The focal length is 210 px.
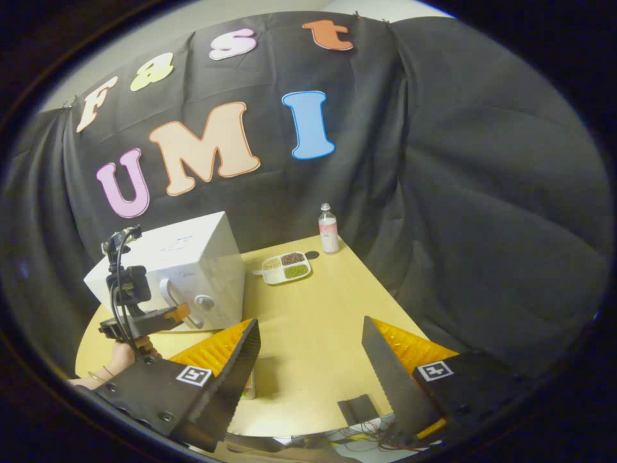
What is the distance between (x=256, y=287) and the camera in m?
0.614

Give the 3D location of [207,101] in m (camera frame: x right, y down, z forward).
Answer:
(-0.347, -0.514, 0.509)

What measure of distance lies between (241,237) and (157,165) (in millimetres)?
475

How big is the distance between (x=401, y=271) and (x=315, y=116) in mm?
919

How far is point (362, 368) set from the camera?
0.310 metres

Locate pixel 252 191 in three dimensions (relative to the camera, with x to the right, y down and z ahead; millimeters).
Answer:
(-201, -164, 707)

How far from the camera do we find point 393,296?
42.91 inches

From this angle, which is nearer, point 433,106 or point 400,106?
point 433,106

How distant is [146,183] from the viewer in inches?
23.15

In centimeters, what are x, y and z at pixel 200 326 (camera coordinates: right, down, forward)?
(-27.2, 26.9, 41.0)

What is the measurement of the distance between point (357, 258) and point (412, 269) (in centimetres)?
48.9

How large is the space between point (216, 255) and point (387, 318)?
43.6cm

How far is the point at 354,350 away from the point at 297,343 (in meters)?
0.130

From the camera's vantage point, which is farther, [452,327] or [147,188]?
[452,327]

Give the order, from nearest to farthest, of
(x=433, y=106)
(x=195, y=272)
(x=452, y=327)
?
(x=195, y=272) < (x=433, y=106) < (x=452, y=327)

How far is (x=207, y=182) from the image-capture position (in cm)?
65.0

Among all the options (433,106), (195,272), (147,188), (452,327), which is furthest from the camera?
(452,327)

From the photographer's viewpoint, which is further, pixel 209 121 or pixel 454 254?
pixel 454 254

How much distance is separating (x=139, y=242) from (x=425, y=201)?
107.5 cm

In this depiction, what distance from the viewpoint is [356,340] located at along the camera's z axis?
1.250 ft

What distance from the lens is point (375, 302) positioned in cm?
47.2

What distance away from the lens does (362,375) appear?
0.960ft

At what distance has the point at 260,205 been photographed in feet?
2.423
